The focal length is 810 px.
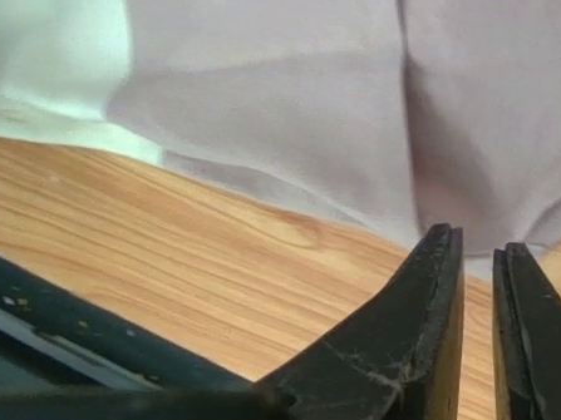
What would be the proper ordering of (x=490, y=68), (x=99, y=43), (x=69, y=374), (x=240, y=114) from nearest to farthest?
(x=490, y=68), (x=240, y=114), (x=99, y=43), (x=69, y=374)

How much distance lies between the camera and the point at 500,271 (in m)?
0.121

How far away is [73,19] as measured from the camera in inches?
10.07

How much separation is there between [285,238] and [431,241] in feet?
0.319

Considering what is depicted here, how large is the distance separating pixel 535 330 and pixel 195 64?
0.161 m

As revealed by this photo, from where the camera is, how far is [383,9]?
0.196 metres

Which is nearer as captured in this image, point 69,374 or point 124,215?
point 124,215

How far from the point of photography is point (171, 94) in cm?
24.3

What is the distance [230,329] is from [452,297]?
14.9cm

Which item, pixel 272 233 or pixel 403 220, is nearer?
pixel 403 220

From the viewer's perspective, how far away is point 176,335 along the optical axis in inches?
10.78

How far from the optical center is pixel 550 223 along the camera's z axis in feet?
0.614

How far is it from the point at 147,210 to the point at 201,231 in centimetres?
2.1

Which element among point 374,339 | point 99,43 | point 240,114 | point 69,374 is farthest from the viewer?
point 69,374

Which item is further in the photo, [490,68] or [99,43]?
[99,43]

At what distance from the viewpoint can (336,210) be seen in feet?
0.729

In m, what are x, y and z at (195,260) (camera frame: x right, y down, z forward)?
(-0.024, 0.015, 0.259)

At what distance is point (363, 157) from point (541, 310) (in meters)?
0.113

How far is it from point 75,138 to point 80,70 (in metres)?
0.022

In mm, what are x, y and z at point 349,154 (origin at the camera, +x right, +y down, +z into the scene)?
(19, -14, 213)

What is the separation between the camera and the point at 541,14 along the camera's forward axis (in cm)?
17.4

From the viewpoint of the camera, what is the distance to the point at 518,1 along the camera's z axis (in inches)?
6.94

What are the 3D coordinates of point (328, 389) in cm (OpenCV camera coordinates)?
(0.5, 1.8, 8.2)
